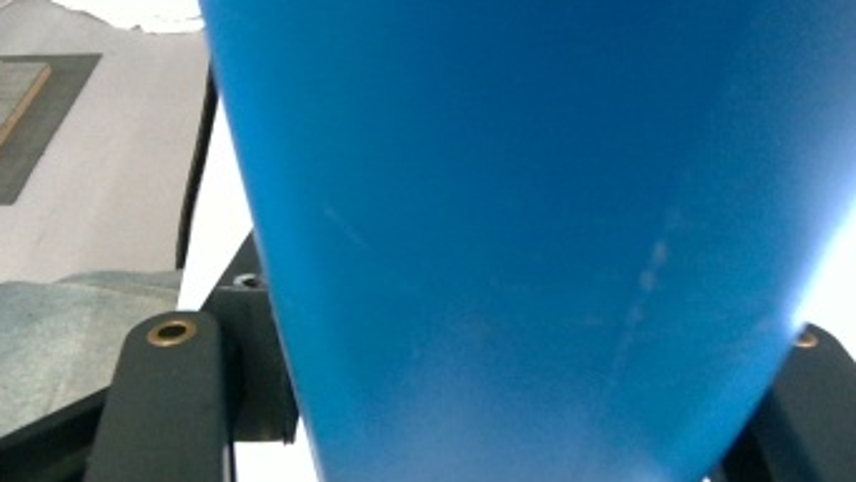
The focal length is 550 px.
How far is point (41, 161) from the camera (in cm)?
128.2
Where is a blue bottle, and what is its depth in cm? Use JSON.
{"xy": [515, 156], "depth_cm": 4.1}
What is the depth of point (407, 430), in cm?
6.2
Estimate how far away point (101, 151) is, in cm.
130.9
